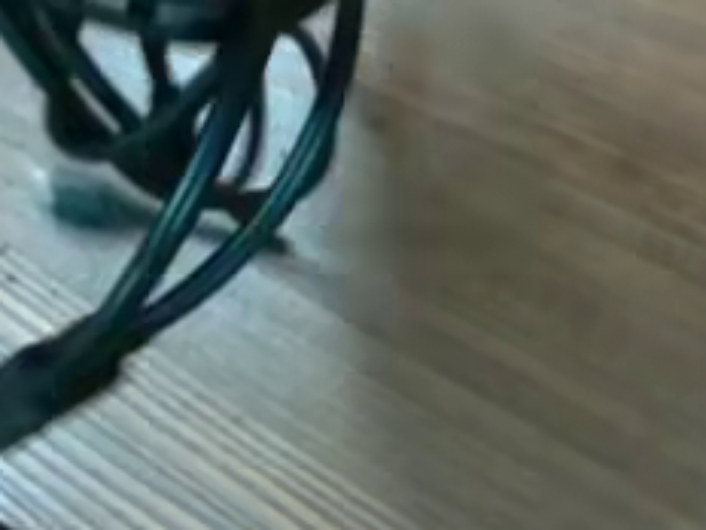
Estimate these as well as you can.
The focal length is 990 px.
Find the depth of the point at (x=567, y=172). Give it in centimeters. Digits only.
32.8
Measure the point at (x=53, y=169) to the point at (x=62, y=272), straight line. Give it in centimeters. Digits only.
4.2
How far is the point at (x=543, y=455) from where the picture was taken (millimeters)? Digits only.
320
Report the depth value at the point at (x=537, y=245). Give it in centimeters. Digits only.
32.9
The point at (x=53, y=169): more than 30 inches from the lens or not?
No
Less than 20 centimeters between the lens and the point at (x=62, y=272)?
No
